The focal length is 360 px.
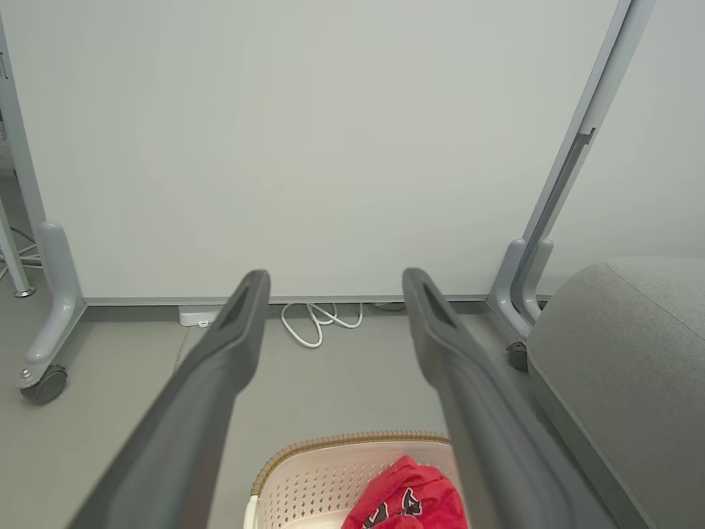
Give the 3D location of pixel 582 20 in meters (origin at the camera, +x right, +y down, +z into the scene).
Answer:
(0.405, -0.428, 0.600)

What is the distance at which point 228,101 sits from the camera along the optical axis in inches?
22.05

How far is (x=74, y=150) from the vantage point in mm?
552

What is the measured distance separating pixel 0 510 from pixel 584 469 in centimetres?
84.0

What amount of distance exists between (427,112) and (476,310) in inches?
22.57

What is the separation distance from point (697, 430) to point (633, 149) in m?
0.614

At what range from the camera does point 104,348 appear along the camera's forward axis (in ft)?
2.268

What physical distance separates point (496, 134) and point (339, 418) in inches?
24.01

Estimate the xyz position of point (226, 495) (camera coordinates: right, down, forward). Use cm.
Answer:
(-17.9, 33.0, 50.9)

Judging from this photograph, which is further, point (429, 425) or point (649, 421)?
point (429, 425)

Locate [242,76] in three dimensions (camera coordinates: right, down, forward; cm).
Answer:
(-17.2, -29.6, 54.5)

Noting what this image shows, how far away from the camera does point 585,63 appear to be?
64.3cm

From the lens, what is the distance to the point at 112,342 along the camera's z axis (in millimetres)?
710

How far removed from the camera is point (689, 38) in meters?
0.643

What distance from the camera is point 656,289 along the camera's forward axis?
1.653ft

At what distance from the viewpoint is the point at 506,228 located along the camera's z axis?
816 millimetres

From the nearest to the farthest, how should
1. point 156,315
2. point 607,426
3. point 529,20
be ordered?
point 607,426, point 529,20, point 156,315

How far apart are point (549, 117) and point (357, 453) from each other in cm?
69.0

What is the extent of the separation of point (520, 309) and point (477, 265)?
0.190 metres

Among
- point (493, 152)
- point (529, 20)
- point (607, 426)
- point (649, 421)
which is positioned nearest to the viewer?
point (649, 421)

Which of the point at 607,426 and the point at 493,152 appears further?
the point at 493,152

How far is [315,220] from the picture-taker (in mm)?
706

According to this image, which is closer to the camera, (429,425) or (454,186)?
(429,425)
